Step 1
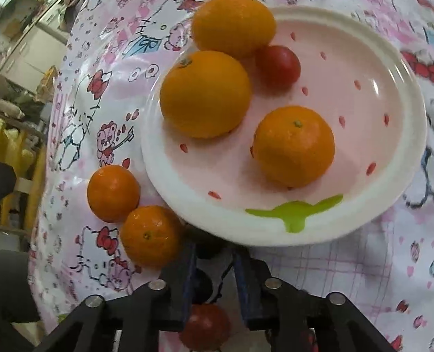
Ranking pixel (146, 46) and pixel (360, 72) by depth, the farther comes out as pixel (146, 46).
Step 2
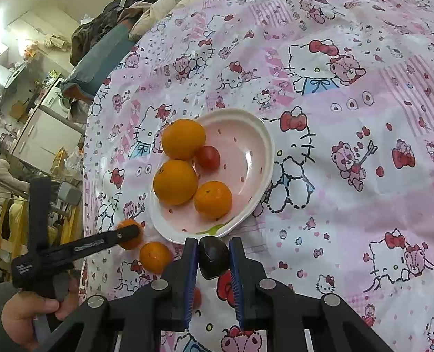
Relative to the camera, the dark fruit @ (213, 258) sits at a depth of one hundred six millimetres.
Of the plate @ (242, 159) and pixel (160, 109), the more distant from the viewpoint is pixel (160, 109).
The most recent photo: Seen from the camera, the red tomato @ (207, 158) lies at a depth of two hundred eighty-two millimetres.
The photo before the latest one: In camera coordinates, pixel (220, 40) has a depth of one hundred twenty-five millimetres.
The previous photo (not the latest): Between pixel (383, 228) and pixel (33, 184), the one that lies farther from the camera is pixel (33, 184).
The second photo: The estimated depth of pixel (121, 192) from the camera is three hundred sixty-two millimetres.
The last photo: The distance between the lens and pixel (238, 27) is three hundred eighty-seven millimetres.
